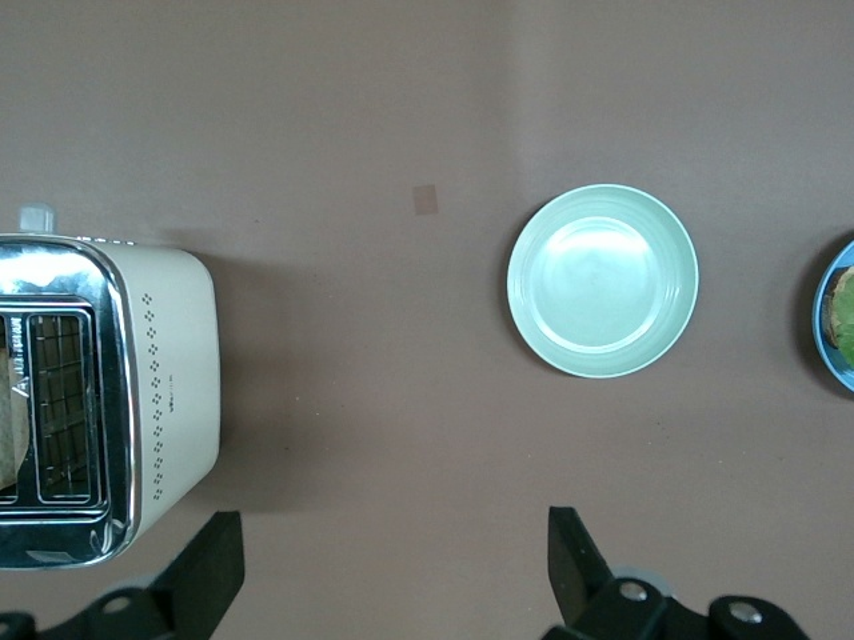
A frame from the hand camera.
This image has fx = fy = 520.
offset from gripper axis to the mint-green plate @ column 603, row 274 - right 19.1 cm, up 8.3 cm
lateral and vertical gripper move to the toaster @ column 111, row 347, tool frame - left 21.8 cm, up 2.9 cm
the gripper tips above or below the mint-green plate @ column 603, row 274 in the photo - below
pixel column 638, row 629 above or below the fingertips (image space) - below
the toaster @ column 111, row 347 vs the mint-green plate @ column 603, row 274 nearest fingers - the toaster
